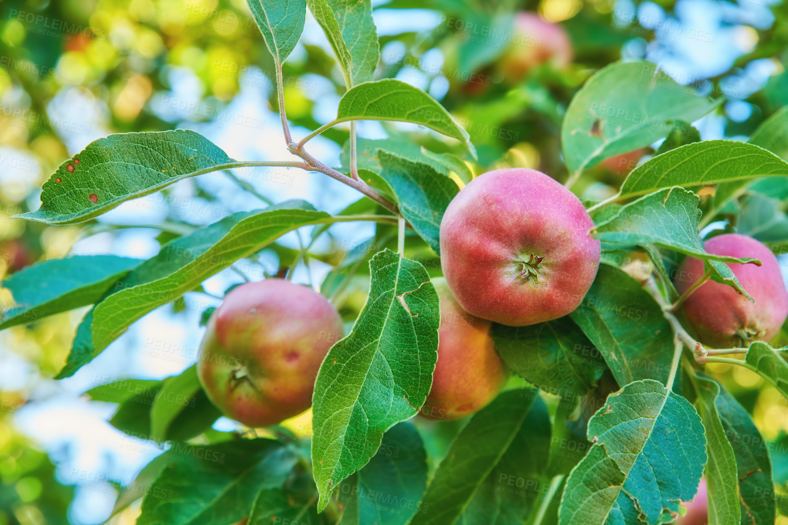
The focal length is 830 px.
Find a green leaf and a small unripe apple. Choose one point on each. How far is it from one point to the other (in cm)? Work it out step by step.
Green leaf: at (373, 370), depth ≈ 31.7 cm
Small unripe apple: at (517, 248), depth ≈ 32.1 cm
Gap in the image plane ≈ 7.2 cm
Depth gap = 32.1 - 31.7 = 0.4 cm
Straight-line distance = sqrt(gap in the image plane^2 + depth gap^2) = sqrt(7.2^2 + 0.4^2) = 7.2 cm
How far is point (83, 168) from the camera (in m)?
0.32
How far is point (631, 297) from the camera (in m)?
0.36
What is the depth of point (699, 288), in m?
0.37
